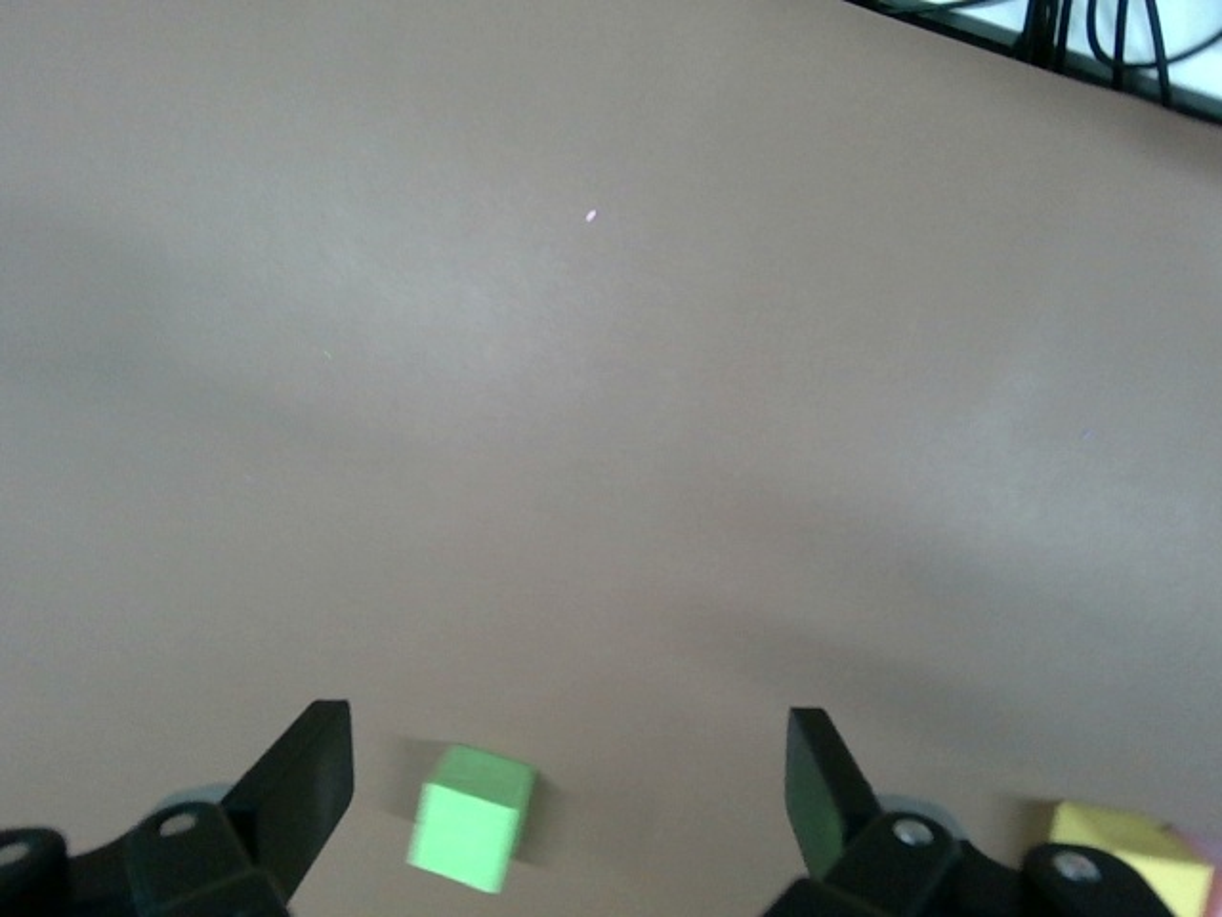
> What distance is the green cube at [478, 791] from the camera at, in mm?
approx. 482 mm
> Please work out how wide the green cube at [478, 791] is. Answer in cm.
approx. 6.8 cm
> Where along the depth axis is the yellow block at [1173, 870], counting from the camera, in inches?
approx. 17.6 in
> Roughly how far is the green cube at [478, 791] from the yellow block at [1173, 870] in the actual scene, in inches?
approx. 17.0 in
